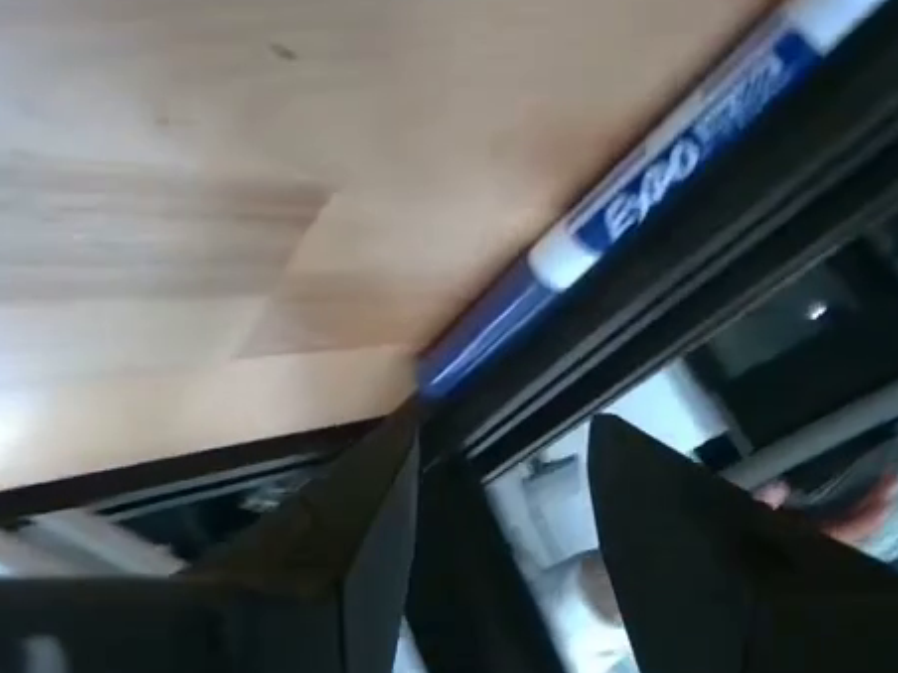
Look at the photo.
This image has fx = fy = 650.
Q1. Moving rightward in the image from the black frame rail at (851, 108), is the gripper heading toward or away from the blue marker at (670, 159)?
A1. Away from

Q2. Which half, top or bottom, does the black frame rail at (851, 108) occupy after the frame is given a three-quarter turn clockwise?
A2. Top

